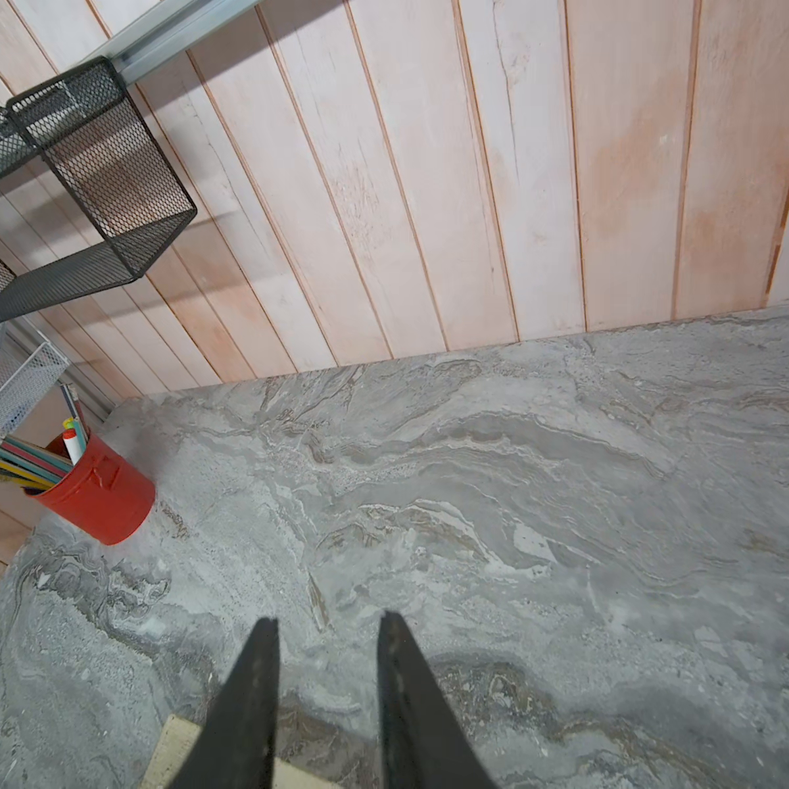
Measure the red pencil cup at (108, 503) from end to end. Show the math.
Physical span: about 10.6 cm
Edges: (70, 472), (137, 527)
Span in pixels = sqrt((137 - 70)^2 + (527 - 472)^2) = 87 px
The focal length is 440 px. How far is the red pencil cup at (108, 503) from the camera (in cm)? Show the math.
Distance = focal length * physical span / span in pixels = 440 * 10.6 / 87 = 53.6 cm
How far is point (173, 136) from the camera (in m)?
0.446
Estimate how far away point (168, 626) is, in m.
0.447
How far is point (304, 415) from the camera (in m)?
0.567
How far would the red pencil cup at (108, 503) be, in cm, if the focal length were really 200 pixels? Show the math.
Distance = focal length * physical span / span in pixels = 200 * 10.6 / 87 = 24.4 cm
